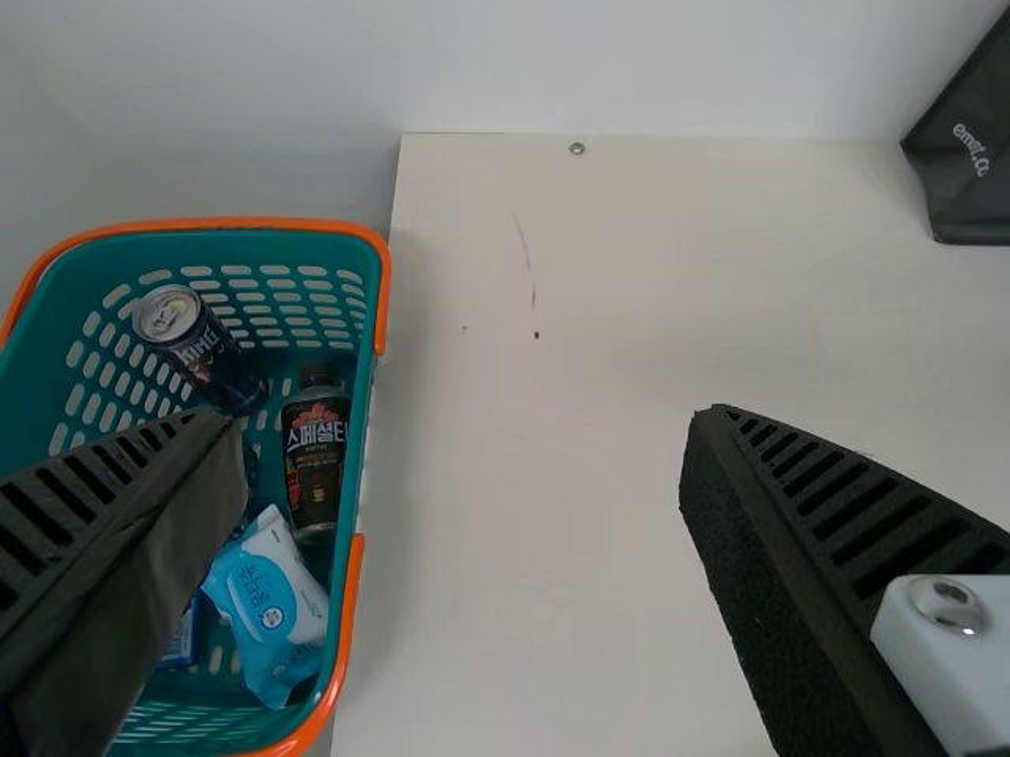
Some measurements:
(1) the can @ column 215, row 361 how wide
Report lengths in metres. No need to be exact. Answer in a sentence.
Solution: Side to side, the width of the can @ column 215, row 361 is about 0.05 m.
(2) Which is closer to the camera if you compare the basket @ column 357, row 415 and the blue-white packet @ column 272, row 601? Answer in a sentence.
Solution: Of the two, the basket @ column 357, row 415 and the blue-white packet @ column 272, row 601, the one nearest the camera is the basket.
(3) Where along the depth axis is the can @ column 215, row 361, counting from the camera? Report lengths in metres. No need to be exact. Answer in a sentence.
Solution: The can @ column 215, row 361 has a depth from the camera of 0.53 m.
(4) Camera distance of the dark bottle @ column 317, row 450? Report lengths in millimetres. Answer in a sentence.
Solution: From the viewpoint of this photo, the dark bottle @ column 317, row 450 is 526 mm away.
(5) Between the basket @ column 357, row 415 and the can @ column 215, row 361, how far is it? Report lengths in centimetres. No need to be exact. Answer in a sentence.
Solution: Measured in 3D, the distance from the can @ column 215, row 361 to the basket @ column 357, row 415 is 20 cm.
